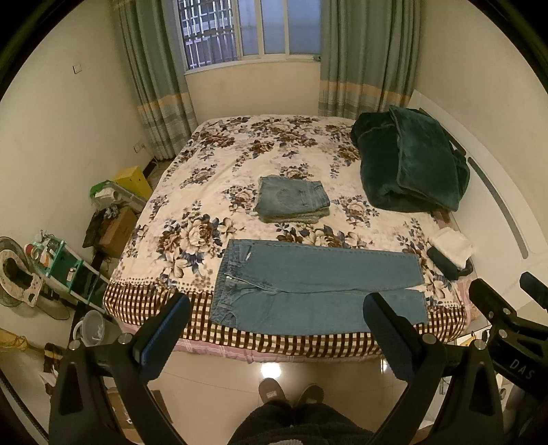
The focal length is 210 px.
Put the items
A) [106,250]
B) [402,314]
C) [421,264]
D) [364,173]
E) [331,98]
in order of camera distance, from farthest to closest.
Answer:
[331,98] → [106,250] → [364,173] → [421,264] → [402,314]

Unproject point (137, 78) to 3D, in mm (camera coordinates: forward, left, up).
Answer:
(1288, 1344, 1484)

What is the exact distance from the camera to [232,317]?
672mm

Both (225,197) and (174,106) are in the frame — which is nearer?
(225,197)

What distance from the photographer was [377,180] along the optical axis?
0.894 m

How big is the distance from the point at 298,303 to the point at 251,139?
1.148 m

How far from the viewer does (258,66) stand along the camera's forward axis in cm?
143.3

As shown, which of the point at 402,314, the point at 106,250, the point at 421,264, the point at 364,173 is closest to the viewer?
the point at 402,314

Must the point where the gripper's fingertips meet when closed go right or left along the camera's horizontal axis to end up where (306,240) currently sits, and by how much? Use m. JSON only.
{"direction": "right", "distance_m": 0.132}

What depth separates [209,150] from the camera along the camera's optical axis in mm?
1320

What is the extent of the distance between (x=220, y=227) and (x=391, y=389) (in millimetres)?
1289

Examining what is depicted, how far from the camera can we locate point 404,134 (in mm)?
850

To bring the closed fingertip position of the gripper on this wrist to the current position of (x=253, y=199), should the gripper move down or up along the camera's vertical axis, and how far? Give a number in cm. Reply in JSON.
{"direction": "up", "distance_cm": 18.8}

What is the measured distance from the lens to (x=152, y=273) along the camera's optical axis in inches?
30.88

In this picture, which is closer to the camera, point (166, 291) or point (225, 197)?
point (166, 291)

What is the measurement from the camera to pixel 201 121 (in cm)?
191.0

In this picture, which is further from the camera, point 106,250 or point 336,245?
point 106,250

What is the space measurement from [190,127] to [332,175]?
160.7 centimetres

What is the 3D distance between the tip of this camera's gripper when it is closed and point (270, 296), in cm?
62.2

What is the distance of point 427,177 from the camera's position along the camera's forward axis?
75.2 centimetres

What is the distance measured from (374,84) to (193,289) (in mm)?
2021

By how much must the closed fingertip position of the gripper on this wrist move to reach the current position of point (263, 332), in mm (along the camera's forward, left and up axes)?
(510, 40, -306)

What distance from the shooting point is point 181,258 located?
0.825 metres

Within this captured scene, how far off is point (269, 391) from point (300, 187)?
1014 mm

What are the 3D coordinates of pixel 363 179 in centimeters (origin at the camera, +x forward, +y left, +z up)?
(103.2, -47.4, 27.6)

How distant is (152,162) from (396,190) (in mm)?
2450

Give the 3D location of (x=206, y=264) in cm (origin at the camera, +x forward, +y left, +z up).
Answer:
(80.9, 28.1, -13.4)
